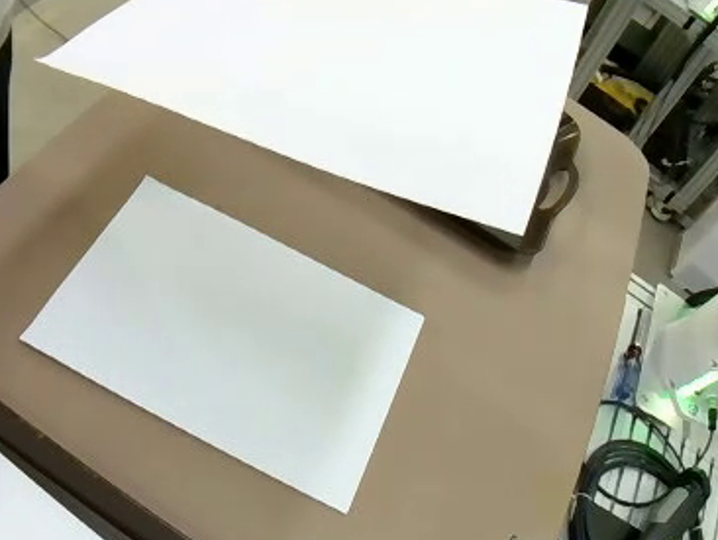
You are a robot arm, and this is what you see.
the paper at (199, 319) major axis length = 298 mm
